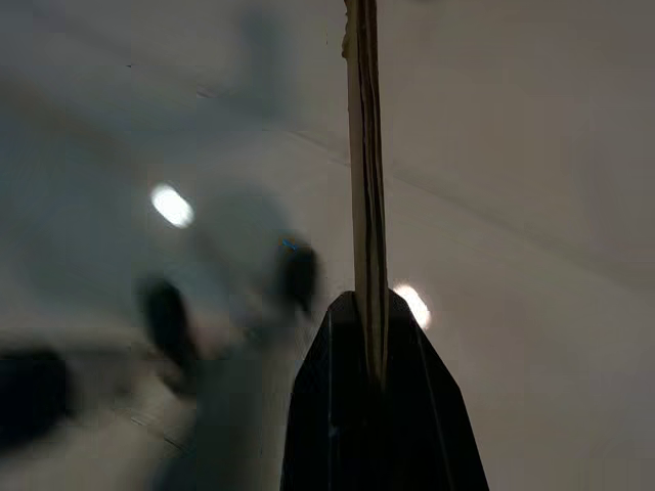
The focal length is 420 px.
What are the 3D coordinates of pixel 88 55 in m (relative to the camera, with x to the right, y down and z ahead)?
(-0.484, -0.378, 0.841)

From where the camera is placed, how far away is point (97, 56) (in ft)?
2.75

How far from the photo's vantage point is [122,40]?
2.731 ft

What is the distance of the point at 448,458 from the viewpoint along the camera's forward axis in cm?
6.3

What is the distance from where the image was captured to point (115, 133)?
0.84 m

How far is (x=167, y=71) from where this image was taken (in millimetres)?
823

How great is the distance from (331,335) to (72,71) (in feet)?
3.26

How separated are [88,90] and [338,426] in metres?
0.98

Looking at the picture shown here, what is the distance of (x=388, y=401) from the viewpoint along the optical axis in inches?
2.76

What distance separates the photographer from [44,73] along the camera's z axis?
2.791 ft

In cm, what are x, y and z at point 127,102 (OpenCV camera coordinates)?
(-40.2, -28.0, 83.5)

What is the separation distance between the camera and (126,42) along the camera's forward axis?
0.83 m

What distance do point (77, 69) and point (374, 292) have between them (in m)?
0.99

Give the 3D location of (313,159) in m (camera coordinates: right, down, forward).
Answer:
(-0.021, -0.139, 0.703)

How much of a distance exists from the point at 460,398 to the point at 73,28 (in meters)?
1.05

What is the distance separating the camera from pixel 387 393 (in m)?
0.07
